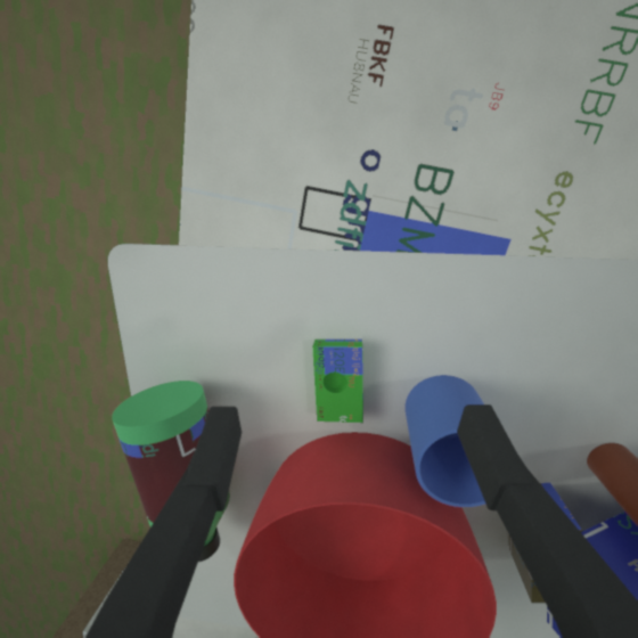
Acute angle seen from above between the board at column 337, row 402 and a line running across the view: 87 deg
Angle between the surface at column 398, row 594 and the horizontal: 82 deg
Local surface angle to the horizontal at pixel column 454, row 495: 90 deg
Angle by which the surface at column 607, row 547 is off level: 90 deg
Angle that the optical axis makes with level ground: 70 deg
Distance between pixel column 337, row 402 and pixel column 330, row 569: 7.6 inches
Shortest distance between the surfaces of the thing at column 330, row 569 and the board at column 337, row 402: 0.6 inches
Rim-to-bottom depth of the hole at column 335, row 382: 0.3 inches
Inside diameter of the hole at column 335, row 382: 0.7 inches
